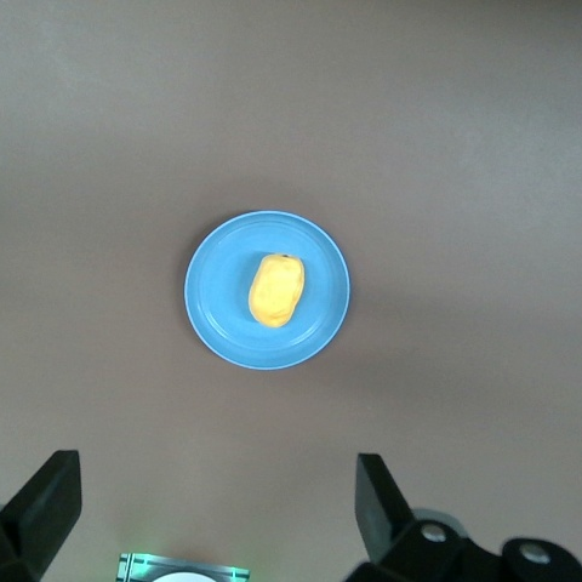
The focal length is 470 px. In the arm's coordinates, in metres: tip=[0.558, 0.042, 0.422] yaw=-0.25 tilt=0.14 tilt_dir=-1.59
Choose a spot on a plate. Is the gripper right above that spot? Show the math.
Plate: at (224, 263)
Where the gripper would land: (230, 257)
Gap right in the picture: about -0.007 m
Gap up in the picture: about -0.007 m
Picture right, in the arm's axes = (cos(yaw), sin(yaw)) = (cos(-0.25), sin(-0.25)) = (0.969, -0.247)
Picture up, in the arm's axes = (-sin(yaw), cos(yaw)) = (0.247, 0.969)
Move = gap right * picture right + gap up * picture up = -0.007 * (0.969, -0.247) + (-0.007) * (0.247, 0.969) = (-0.009, -0.005) m
Target = tip + move = (0.558, 0.042) + (-0.009, -0.005) = (0.549, 0.037) m
Distance to move = sqrt((-0.009)^2 + (-0.005)^2) = 0.010 m
Lined up (within 0.02 m)? 0.010 < 0.02, so yes
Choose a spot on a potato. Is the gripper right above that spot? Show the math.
Potato: at (279, 281)
Where the gripper would land: (230, 257)
Gap right in the picture: about 0.055 m
Gap up in the picture: about -0.022 m
Picture right, in the arm's axes = (cos(yaw), sin(yaw)) = (cos(-0.25), sin(-0.25)) = (0.969, -0.247)
Picture up, in the arm's axes = (-sin(yaw), cos(yaw)) = (0.247, 0.969)
Move = gap right * picture right + gap up * picture up = 0.055 * (0.969, -0.247) + (-0.022) * (0.247, 0.969) = (0.048, -0.035) m
Target = tip + move = (0.558, 0.042) + (0.048, -0.035) = (0.606, 0.007) m
Distance to move = sqrt(0.048^2 + (-0.035)^2) = 0.059 m
Lined up (within 0.02 m)? 0.059 >= 0.02, so no
